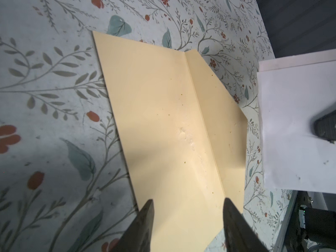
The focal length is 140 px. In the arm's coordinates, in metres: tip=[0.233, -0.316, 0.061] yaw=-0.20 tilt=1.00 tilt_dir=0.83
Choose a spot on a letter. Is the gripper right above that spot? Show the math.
Letter: at (309, 130)
Spot straight below the gripper: (153, 200)
Gap right in the image ≈ 0.115 m
Gap up in the image ≈ 0.059 m
Image right, in the arm's axes = (cos(yaw), sin(yaw)) = (cos(-0.20), sin(-0.20)) = (0.980, -0.199)
Image up, in the arm's axes = (-sin(yaw), cos(yaw)) = (0.199, 0.980)
Move = gap right × image right + gap up × image up = 0.115 × (0.980, -0.199) + 0.059 × (0.199, 0.980) = (0.124, 0.035) m
Goal = tip + move = (0.233, -0.316) + (0.124, 0.035) = (0.357, -0.281) m
Length of the move = √(0.124² + 0.035²) = 0.129 m
Lined up (within 0.02 m)? 0.129 ≥ 0.02, so no
